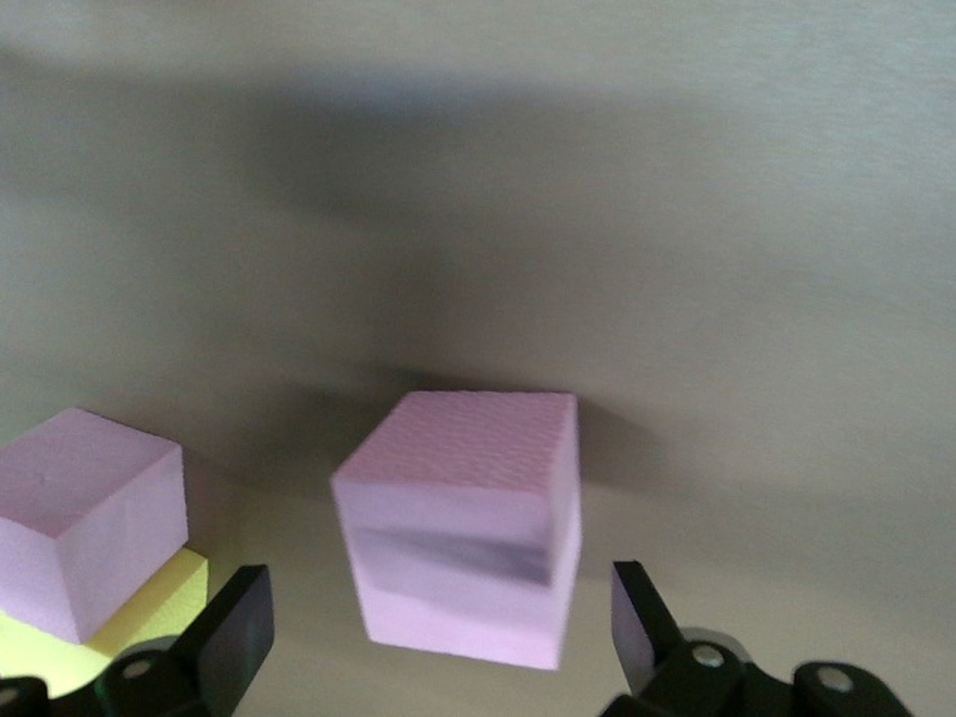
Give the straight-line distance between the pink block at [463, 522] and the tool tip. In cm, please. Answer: 2.2 centimetres
